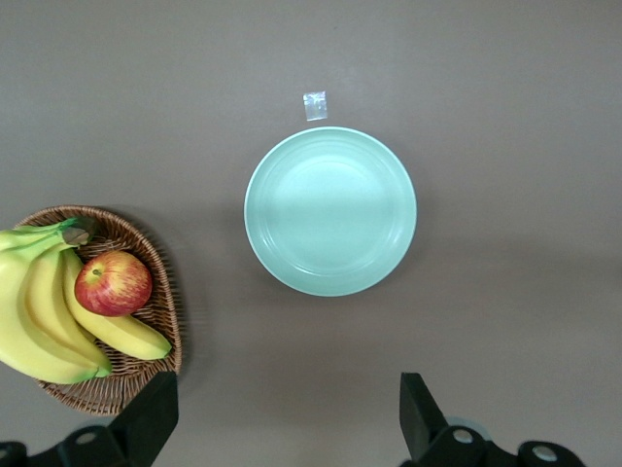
how far away is the spot at (471, 40) from the camera in this shot
a: 12.4 cm
b: 40.9 cm
c: 6.8 cm
d: 22.5 cm
=> b
Is the distance from the camera to the spot at (394, 74) greater than the distance to the spot at (476, 303)?
a: Yes
b: No
=> b
Next, the distance between the spot at (464, 205) and the spot at (439, 45).
a: 7.4 cm
b: 28.8 cm
c: 11.6 cm
d: 18.3 cm
=> d
